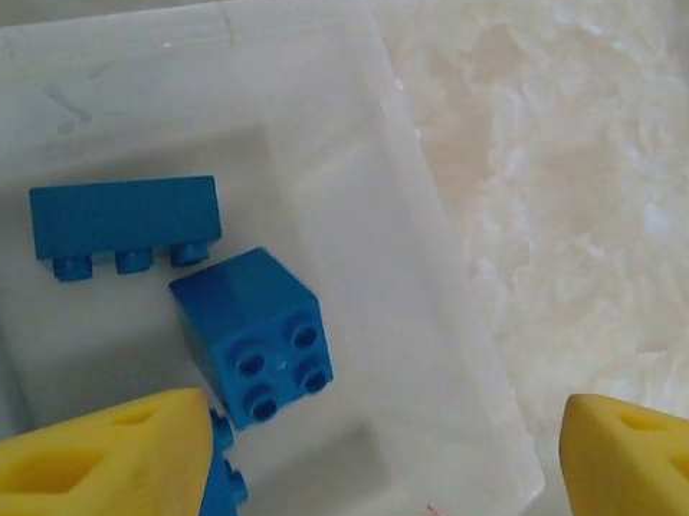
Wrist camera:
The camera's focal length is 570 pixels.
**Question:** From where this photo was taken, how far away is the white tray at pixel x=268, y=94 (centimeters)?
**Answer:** 16.4cm

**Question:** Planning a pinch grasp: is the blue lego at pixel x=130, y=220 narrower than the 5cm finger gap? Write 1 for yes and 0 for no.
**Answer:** 1

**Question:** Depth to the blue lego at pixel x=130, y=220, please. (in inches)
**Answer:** 6.1in

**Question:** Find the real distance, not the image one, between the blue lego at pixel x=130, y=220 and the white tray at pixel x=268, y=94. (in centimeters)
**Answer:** 5.2cm

